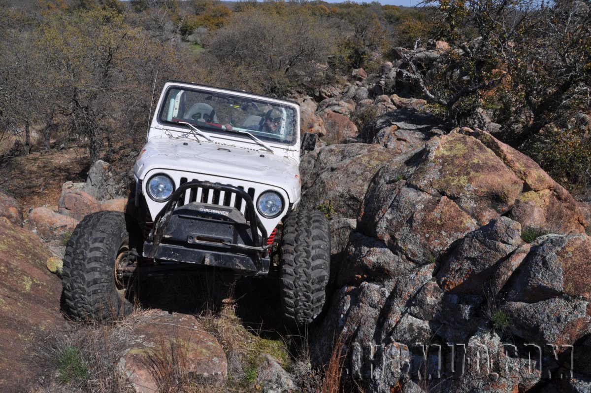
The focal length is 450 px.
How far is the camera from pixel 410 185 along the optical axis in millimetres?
4176

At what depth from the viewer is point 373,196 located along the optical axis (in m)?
4.51

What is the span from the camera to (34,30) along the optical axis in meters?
13.9

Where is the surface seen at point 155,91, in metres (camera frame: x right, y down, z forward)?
(-3.34, -2.49, 10.67)

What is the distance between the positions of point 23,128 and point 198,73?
4.79 m

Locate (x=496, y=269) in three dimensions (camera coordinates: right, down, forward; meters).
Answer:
(1.40, 0.51, 3.12)

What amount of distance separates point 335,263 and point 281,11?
25.0m

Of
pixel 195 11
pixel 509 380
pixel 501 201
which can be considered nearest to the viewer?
pixel 509 380

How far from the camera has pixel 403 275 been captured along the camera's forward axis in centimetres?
363

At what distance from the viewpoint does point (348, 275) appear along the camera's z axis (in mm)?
4125

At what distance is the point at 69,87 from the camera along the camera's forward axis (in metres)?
10.0

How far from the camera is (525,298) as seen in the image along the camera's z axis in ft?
9.23

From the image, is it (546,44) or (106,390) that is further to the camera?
(546,44)

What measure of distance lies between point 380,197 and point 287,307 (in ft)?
4.54

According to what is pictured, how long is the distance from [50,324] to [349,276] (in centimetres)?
257

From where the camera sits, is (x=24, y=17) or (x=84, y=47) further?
(x=24, y=17)

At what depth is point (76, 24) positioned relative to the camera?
47.3ft

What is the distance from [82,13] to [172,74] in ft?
16.3

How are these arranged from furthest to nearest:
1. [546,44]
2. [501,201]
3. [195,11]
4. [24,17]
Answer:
[195,11] > [24,17] > [546,44] > [501,201]

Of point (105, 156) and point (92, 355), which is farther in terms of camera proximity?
point (105, 156)

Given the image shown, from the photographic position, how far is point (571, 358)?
2.52 metres

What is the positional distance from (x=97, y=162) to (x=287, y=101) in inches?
213

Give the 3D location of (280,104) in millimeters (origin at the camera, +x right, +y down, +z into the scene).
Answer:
(-172, -1052, 5137)
